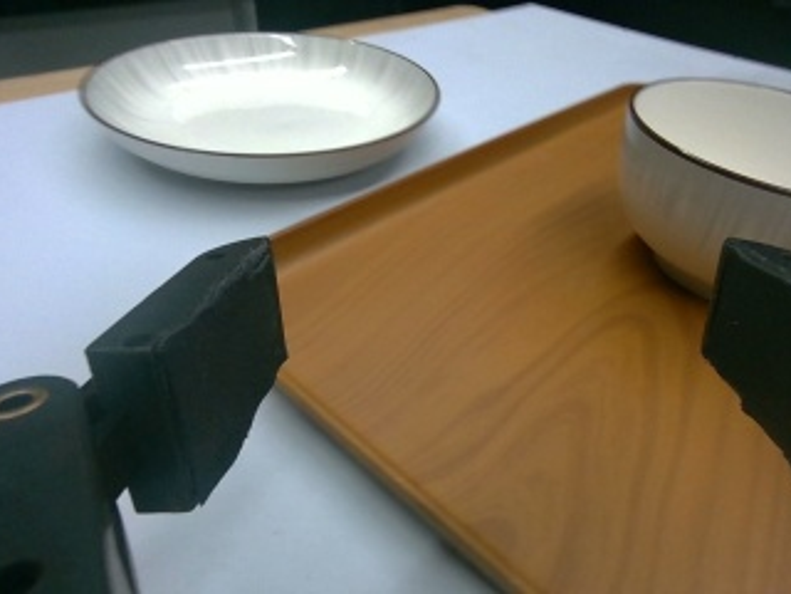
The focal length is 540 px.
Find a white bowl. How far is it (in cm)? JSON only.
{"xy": [258, 107], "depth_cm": 32.6}
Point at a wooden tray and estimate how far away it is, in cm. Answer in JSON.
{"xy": [498, 367], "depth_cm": 17.9}
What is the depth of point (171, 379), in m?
0.062
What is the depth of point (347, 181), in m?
0.271
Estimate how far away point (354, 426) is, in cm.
15.4
